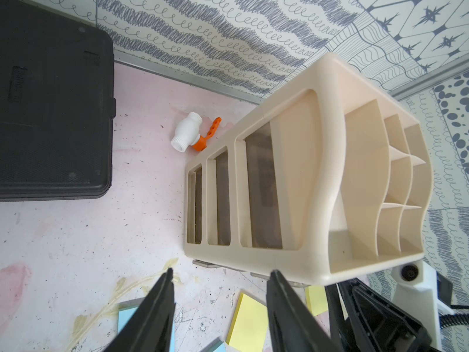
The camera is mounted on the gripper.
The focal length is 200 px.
Tool tip moves 9 centimeters along its heading. Still short of the black case seen at <26, 100> afterwards? Write 1 for yes and 0 for no. Answer: 1
sideways + vertical offset from gripper axis to the black case seen at <26, 100> Answer: Move 22.1 centimeters left and 5.4 centimeters up to align with the black case seen at <26, 100>.
